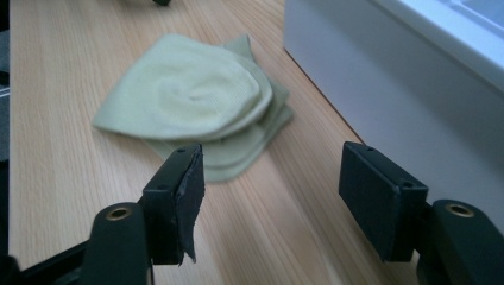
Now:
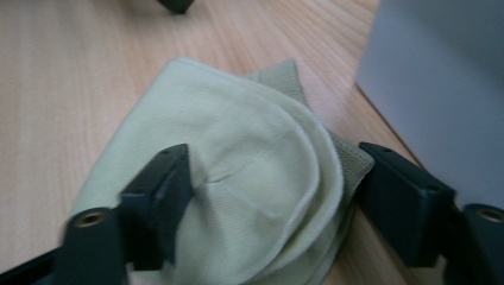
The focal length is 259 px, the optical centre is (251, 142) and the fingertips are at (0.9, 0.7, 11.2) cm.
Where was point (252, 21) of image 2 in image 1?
[216, 11]
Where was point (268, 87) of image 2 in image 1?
[229, 51]
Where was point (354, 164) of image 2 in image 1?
[279, 92]
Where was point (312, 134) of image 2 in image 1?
[256, 76]
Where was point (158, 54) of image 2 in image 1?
[148, 31]
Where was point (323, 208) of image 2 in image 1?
[259, 103]
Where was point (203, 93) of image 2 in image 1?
[186, 52]
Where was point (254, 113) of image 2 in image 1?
[220, 64]
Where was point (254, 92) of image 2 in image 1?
[220, 53]
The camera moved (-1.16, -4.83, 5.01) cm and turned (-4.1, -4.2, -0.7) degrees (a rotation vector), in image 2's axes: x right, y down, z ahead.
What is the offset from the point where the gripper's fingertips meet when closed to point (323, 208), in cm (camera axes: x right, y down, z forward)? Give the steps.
Same point in image 1: (259, 103)
Lens distortion: small
Without the rotation = (259, 103) rotated by (4.1, 4.2, 0.7) degrees = (279, 84)
Disparity in y = 84 - 208 = -124 px
Pixels from centre = 84 - 142 = -58 px
Depth = (focal length * move down - pixels from centre * move ahead) / disparity = (259 * (-4.83) - (-58) * 5.01) / (-124) = (-1250.97 - (-290.58)) / (-124) = -960.39 / (-124) = 7.7 cm
Right of the camera = (x - centre x) * depth / focal length = (323 - 251) * 7.7 / 259 = 2.1 cm
Down from the camera = (y - centre y) * depth / focal length = (208 - 142) * 7.7 / 259 = 2.0 cm
Offset = (right, down, depth) - fingertips = (2.1, 2.0, 7.7) - (0.9, 0.7, 11.2) = (1.2, 1.3, -3.5) cm
Between the fingers? maybe
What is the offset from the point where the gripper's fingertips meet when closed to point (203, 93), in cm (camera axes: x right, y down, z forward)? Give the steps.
Same point in image 1: (186, 52)
Lens distortion: small
Without the rotation = (186, 52) rotated by (4.1, 4.2, 0.7) degrees = (206, 32)
Disparity in y = 32 - 93 = -61 px
Pixels from centre = 32 - 142 = -110 px
Depth = (focal length * move down - pixels from centre * move ahead) / disparity = (259 * (-4.83) - (-110) * 5.01) / (-61) = (-1250.97 - (-551.1)) / (-61) = -699.87 / (-61) = 11.5 cm
Right of the camera = (x - centre x) * depth / focal length = (203 - 251) * 11.5 / 259 = -2.1 cm
Down from the camera = (y - centre y) * depth / focal length = (93 - 142) * 11.5 / 259 = -2.2 cm
Offset = (right, down, depth) - fingertips = (-2.1, -2.2, 11.5) - (0.9, 0.7, 11.2) = (-3.0, -2.9, 0.3) cm
Between the fingers? no
